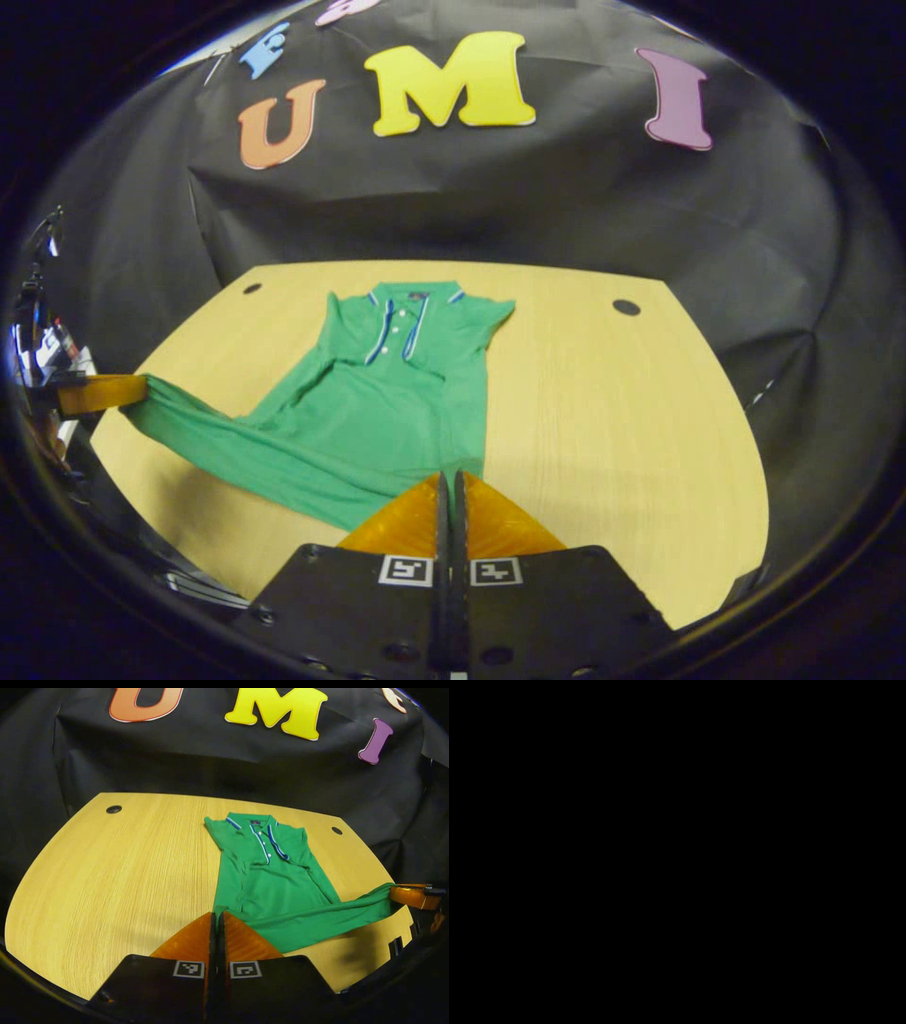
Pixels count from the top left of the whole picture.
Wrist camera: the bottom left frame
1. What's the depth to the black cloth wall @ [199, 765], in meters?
0.416 meters.
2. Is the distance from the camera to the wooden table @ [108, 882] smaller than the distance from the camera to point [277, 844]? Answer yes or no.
Yes.
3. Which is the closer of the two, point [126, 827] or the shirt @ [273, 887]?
The shirt @ [273, 887].
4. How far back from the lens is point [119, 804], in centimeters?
42.9 centimeters.
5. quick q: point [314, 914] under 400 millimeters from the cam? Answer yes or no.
Yes.
